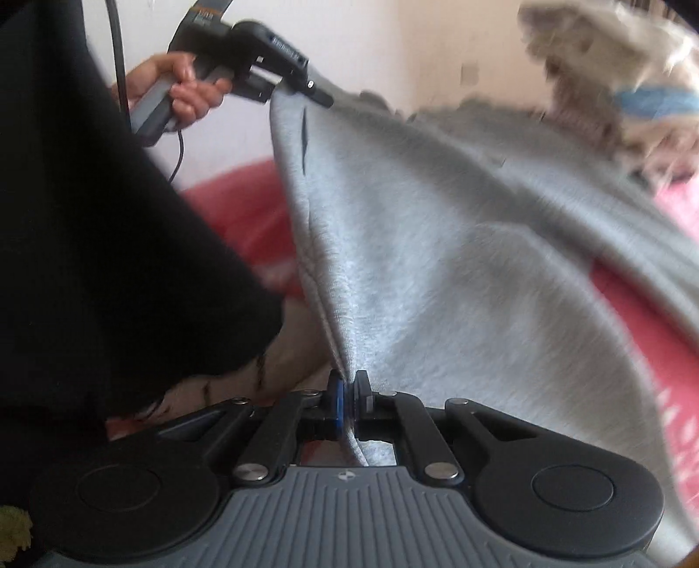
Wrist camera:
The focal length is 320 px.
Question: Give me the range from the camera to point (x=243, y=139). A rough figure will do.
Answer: I'd estimate 101 cm.

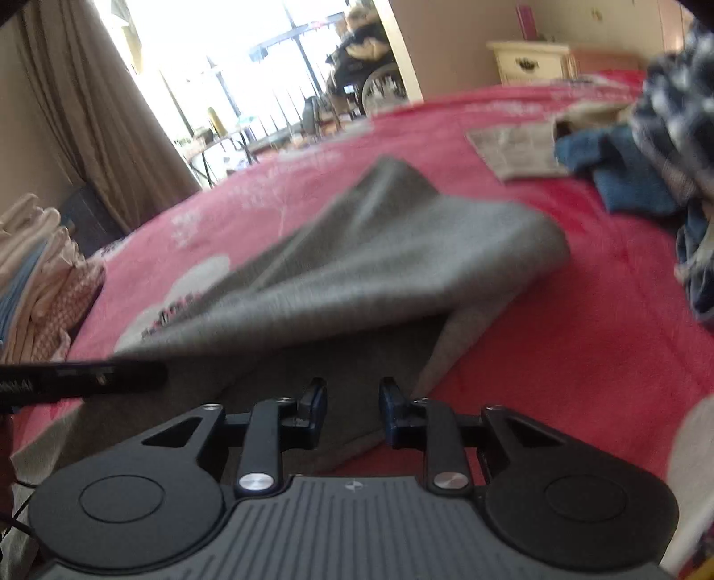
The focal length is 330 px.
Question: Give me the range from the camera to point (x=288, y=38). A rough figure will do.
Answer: I'd estimate 217 cm.

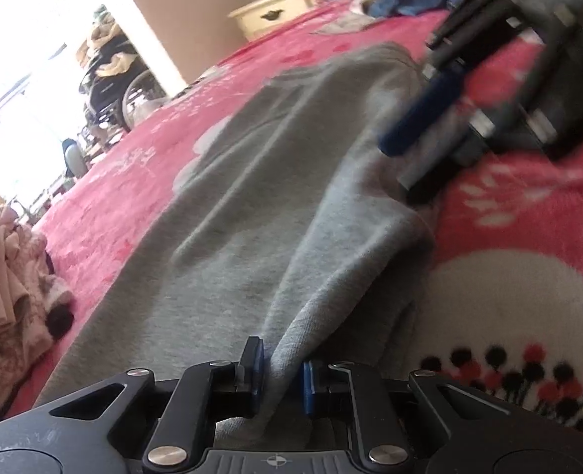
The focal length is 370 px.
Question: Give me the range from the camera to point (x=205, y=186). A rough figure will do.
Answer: I'd estimate 31 cm.

